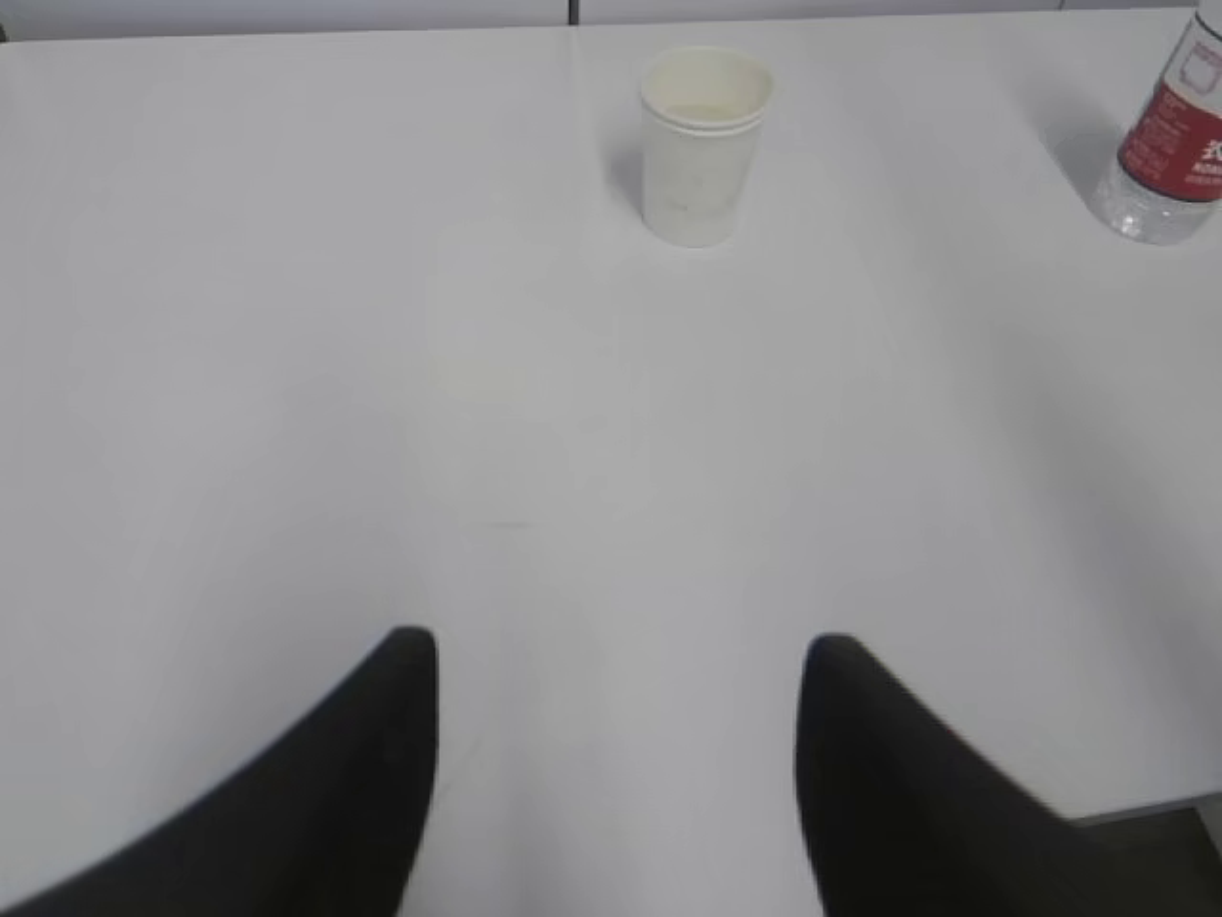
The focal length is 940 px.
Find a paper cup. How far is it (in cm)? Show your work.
Location: (701, 94)
Edge pixels: (707, 48), (707, 245)
Size in pixels = 245 - 48 = 197 px
Real size ~ 10.2 cm
Depth = focal length * real size / size in pixels = 940 * 10.2 / 197 = 48.7 cm
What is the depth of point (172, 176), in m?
0.548
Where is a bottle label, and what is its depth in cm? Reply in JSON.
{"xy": [1173, 148], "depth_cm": 50.7}
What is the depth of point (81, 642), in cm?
36.5
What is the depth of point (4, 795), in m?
0.327
